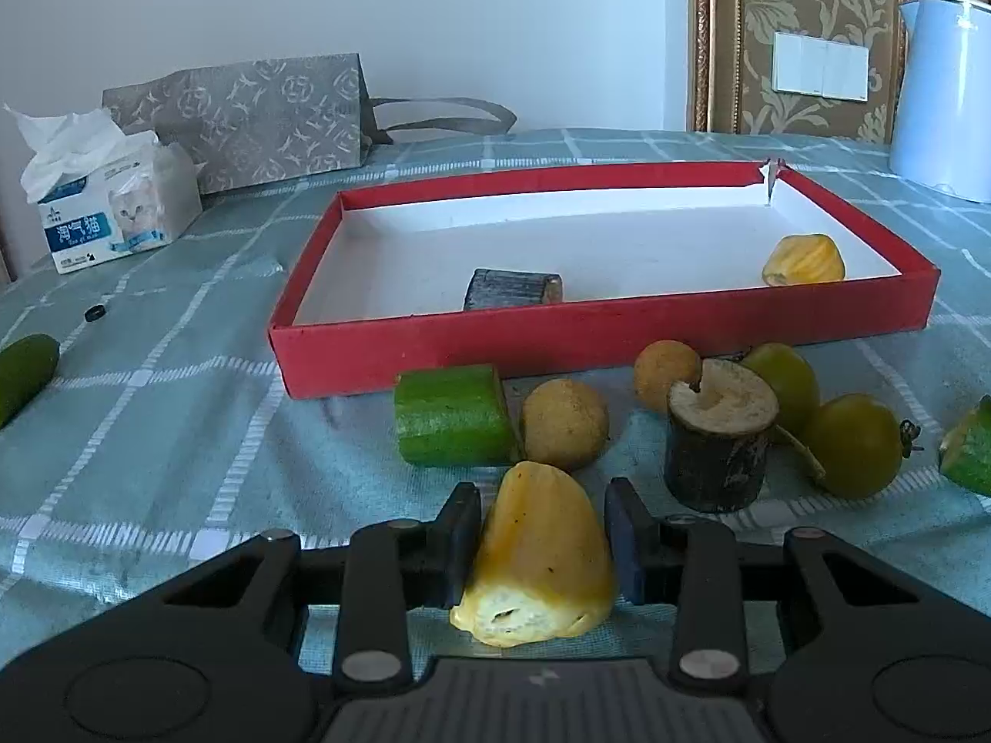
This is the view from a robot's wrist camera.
Q: Which side of the frame should the arm head for if it wants to avoid the tissue pack: right or left?
A: right
Q: From the camera's view, does putting your hand on the right side of the cut cucumber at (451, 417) and pushing move the cut cucumber toward the tissue pack?
A: yes
